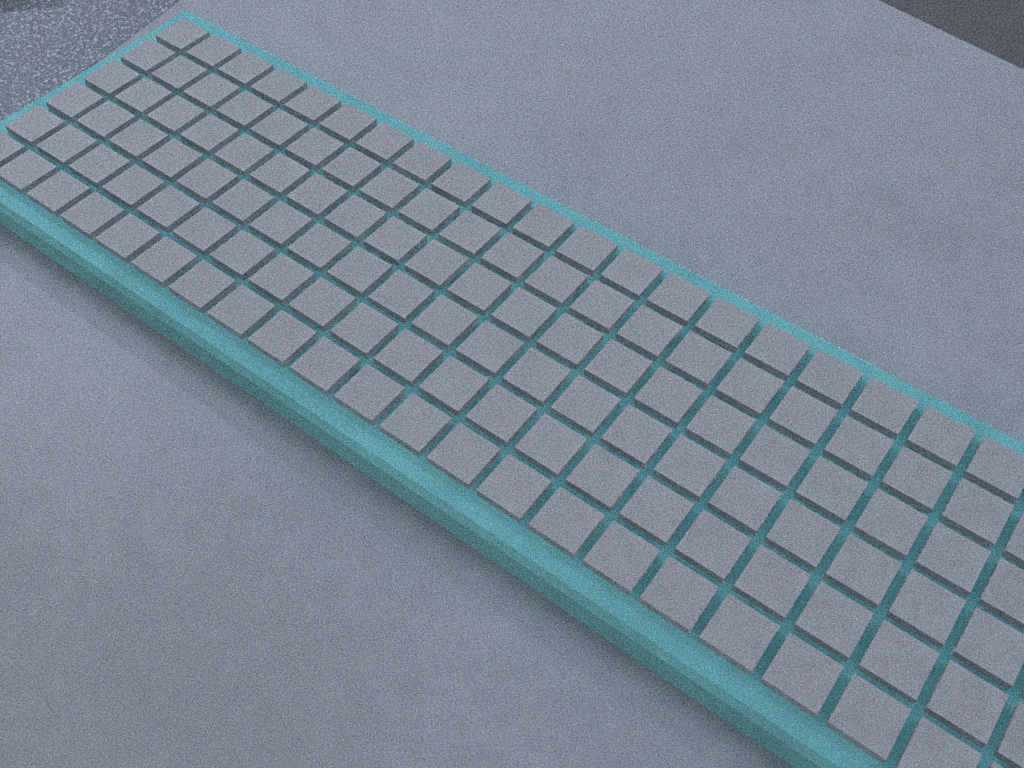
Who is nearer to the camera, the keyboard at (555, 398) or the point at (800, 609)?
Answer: The point at (800, 609) is closest.
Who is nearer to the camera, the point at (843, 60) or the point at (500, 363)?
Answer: The point at (500, 363) is closest.
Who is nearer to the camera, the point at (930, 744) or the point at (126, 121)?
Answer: The point at (930, 744) is closest.
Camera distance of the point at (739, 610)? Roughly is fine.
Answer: The point at (739, 610) sits about 277 mm away.
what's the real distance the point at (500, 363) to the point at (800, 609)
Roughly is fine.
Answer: roughly 118 mm
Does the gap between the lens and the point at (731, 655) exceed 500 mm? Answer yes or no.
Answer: no
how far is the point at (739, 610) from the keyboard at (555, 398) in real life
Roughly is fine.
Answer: 88 mm or so.
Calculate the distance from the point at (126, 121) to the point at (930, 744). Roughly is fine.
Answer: Somewhere around 352 mm.
